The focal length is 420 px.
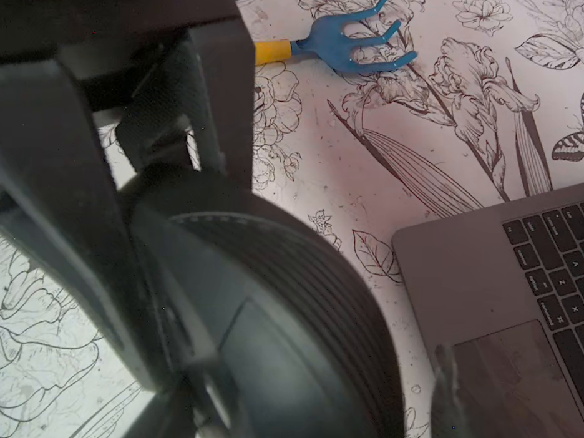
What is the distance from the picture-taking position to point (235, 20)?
0.356ft

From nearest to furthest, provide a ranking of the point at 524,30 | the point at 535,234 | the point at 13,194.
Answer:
the point at 13,194
the point at 535,234
the point at 524,30

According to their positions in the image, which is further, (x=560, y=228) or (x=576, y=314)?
(x=560, y=228)

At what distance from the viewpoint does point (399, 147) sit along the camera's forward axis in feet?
1.203

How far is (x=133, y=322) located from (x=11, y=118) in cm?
4.6

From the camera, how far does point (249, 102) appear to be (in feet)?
0.371

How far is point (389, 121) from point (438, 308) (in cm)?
15.7

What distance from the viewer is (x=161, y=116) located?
0.125 m

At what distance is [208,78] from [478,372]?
281 mm

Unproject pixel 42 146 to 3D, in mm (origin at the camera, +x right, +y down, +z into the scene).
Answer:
(-47, -13, 82)

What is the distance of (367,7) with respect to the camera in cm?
42.0

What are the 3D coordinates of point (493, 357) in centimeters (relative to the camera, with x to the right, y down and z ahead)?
(14.3, 8.8, 30.6)

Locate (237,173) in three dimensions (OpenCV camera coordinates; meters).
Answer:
(-0.014, -0.012, 0.114)

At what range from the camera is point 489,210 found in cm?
34.0

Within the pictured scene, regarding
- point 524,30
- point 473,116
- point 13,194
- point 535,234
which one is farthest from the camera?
point 524,30

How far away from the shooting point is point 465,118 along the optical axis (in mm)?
379

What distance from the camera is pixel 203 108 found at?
108mm

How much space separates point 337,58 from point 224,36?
0.305 m

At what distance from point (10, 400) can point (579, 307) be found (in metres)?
0.401

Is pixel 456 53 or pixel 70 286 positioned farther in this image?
pixel 456 53

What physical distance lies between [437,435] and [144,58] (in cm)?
10.8

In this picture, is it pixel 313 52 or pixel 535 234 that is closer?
pixel 535 234

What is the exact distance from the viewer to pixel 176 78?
112 mm
